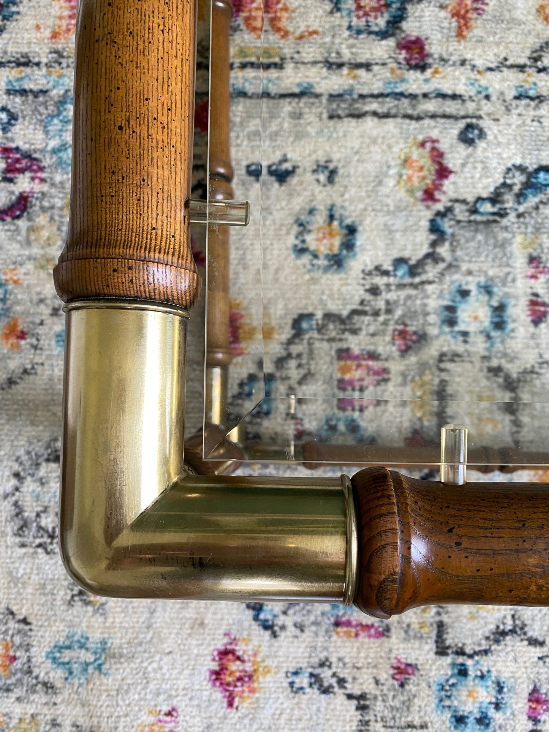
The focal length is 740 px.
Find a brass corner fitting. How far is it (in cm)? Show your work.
Pixel: (168, 503)
Edges: (64, 308), (345, 602)
Apparent size = sqrt((345 - 64)^2 + (602 - 308)^2) = 407 px
Physical size ≈ 17.3 cm
Depth = focal length * physical size / apparent size = 740 * 17.3 / 407 = 31.5 cm
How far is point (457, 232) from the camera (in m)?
0.353
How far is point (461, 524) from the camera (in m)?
0.312
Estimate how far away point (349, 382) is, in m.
0.351
